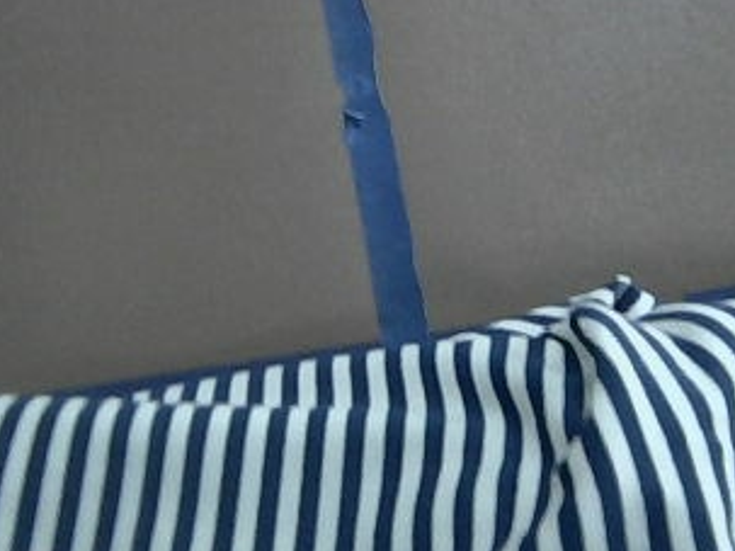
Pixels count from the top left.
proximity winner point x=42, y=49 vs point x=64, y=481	Point x=64, y=481
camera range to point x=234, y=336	9.1 inches
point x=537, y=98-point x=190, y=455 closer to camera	Point x=190, y=455
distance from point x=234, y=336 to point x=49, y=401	1.5 inches
